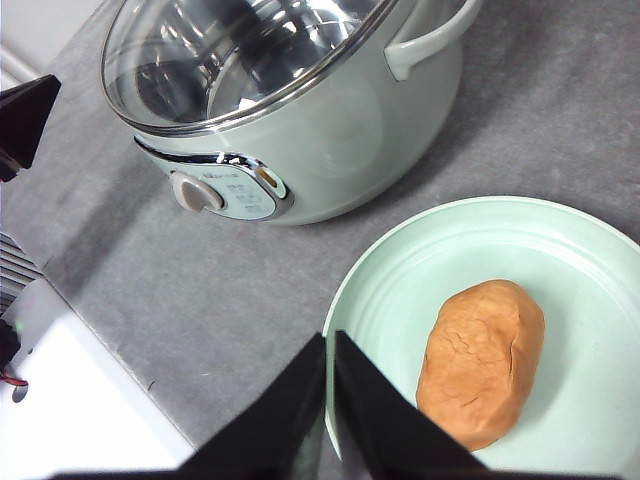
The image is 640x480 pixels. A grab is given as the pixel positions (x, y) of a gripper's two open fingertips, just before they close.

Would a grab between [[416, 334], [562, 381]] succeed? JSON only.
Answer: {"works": true}

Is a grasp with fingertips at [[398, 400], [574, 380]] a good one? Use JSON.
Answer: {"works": true}

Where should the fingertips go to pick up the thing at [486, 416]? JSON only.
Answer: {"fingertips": [[417, 339], [558, 384]]}

